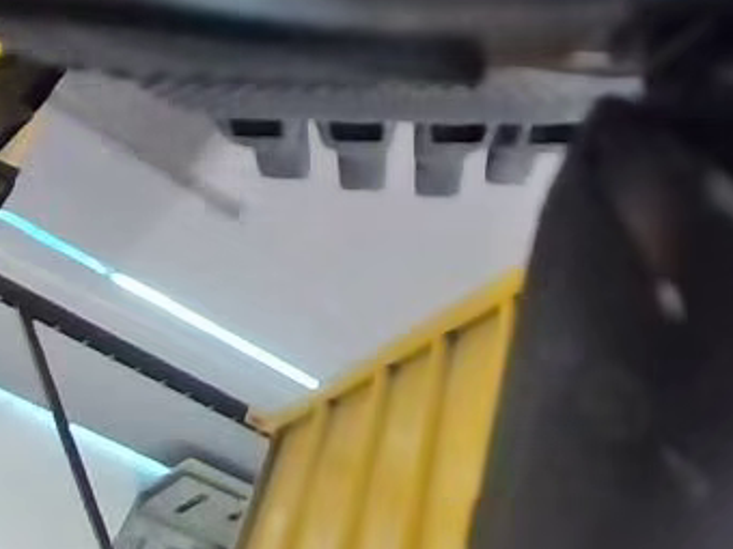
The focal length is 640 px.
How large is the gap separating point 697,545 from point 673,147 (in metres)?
0.030

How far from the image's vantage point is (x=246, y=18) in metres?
0.050

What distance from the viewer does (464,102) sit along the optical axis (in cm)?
7.0

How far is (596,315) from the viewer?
5.3cm

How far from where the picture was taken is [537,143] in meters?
0.097

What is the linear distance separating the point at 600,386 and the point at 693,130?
0.072 feet

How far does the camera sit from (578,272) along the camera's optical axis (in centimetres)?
5.3

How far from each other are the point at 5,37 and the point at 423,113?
4.3cm

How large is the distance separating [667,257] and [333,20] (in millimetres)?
32

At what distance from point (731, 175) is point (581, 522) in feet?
0.103

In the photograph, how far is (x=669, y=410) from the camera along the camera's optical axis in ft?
0.161

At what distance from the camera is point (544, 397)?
5.8cm

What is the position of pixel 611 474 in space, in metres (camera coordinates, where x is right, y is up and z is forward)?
(0.020, -0.016, 0.053)

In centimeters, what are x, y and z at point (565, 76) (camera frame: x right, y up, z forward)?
(1.8, 1.7, 5.4)

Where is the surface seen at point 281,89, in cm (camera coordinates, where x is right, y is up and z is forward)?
(-0.9, 2.0, 6.9)

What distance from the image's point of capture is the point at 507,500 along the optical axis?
6.4 centimetres

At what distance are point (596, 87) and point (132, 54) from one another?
0.137 feet

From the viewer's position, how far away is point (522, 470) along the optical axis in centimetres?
6.2
